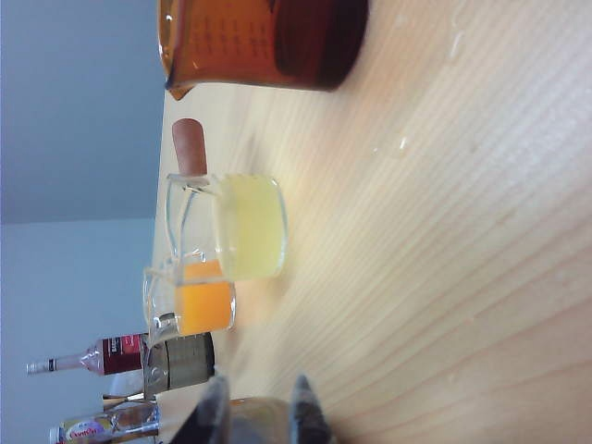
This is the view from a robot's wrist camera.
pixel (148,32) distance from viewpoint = 1.67m
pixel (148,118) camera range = 2.03m
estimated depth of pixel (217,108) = 0.35m
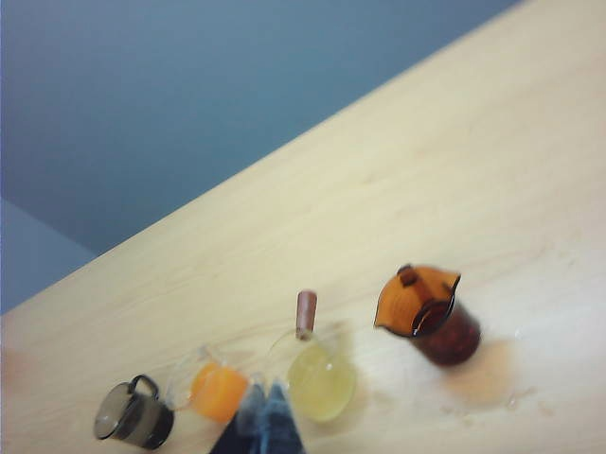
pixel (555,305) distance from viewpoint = 0.31m
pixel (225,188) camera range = 0.76m
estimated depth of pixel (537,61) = 0.48m
